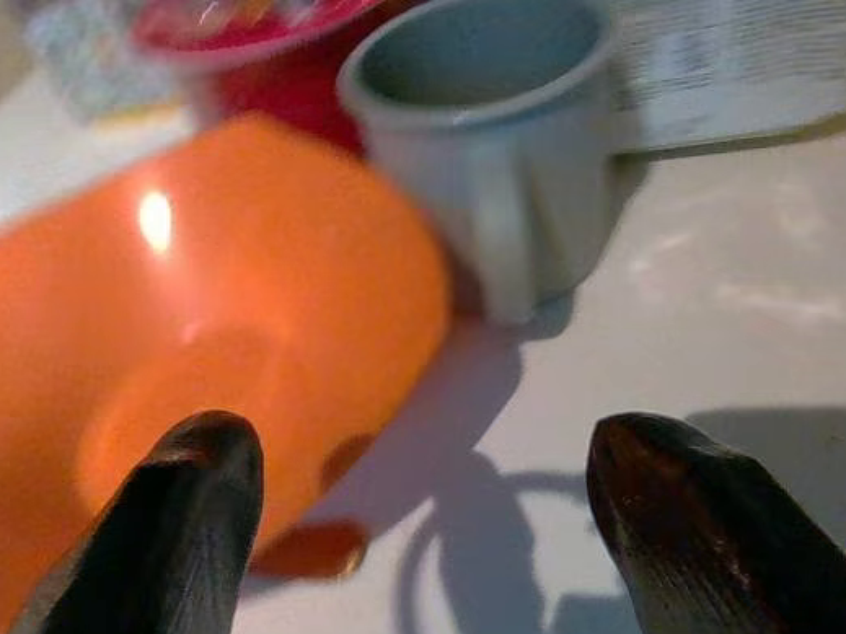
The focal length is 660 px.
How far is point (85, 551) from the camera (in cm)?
6.7
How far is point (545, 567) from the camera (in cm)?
17.5
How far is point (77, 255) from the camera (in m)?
0.246
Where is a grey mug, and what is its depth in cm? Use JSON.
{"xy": [497, 113], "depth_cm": 17.6}
